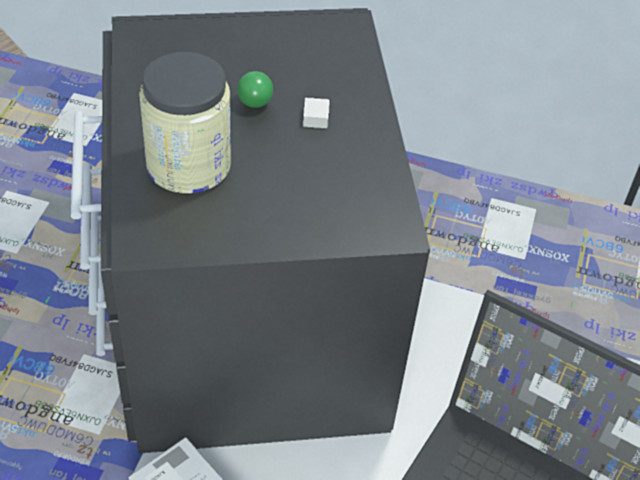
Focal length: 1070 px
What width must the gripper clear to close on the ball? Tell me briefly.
37 mm
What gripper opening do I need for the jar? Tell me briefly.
About 86 mm across.
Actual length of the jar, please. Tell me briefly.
Roughly 143 mm at its longest.
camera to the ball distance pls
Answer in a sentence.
It's about 1176 mm away.
